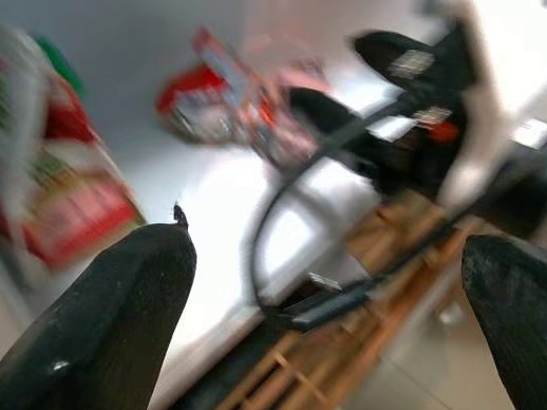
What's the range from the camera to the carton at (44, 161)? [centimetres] 17.2 cm
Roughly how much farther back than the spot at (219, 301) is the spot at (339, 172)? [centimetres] 7.1 cm
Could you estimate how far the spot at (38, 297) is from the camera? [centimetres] 19.1 cm
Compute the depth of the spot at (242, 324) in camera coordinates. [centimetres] 20.6 cm
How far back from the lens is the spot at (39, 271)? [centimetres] 18.6 cm
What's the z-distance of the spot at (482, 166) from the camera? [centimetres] 17.6 cm
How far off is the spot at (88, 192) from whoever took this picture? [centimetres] 19.3 cm
